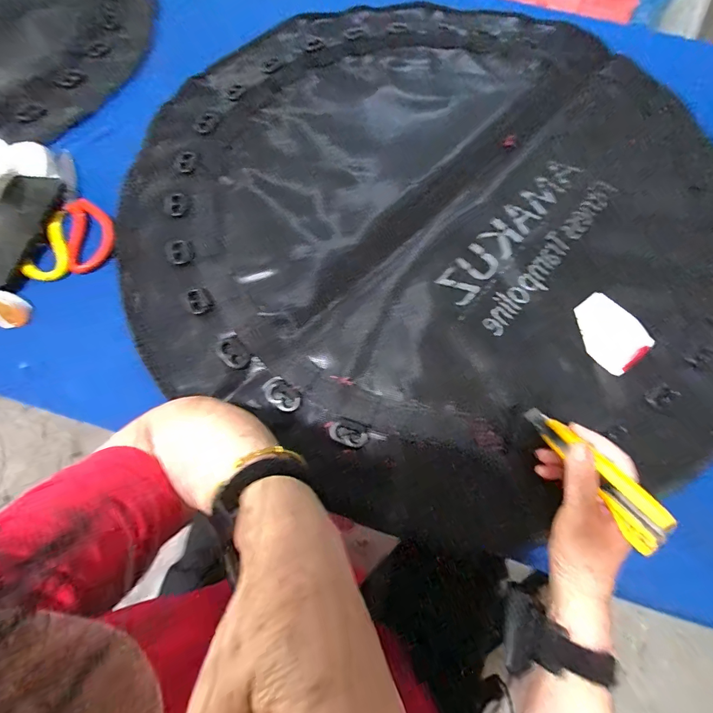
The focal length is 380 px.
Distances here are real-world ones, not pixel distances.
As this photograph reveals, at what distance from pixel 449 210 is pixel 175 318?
389mm

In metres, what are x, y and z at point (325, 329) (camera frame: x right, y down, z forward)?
(-0.037, -0.035, 0.462)

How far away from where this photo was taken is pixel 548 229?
0.501 metres

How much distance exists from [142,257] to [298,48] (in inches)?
18.96

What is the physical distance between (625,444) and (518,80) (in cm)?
62.2

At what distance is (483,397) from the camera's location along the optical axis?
422 mm

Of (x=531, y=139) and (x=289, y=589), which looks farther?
(x=531, y=139)

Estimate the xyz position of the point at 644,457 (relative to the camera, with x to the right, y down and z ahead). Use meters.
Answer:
(0.316, 0.109, 0.399)

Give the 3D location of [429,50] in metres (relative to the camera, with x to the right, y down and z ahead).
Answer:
(0.136, -0.576, 0.658)

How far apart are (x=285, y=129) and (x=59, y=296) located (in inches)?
15.35

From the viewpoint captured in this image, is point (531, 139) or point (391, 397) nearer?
point (391, 397)

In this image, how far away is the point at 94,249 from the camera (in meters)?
0.496

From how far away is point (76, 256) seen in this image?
19.43 inches

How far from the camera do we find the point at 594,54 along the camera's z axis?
2.017ft

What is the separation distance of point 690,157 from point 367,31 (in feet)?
1.940

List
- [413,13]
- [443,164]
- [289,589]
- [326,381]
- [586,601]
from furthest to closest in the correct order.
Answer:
[413,13] → [443,164] → [326,381] → [586,601] → [289,589]

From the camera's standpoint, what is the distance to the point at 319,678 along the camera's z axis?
0.139 metres

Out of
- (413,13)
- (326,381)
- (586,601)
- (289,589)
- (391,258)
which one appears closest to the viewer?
(289,589)

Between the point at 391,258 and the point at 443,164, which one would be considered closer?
the point at 391,258

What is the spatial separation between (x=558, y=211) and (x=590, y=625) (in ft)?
1.583

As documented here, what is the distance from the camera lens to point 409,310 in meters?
0.462

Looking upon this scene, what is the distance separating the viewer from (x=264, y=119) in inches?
23.02

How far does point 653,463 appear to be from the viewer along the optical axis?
39.7 centimetres
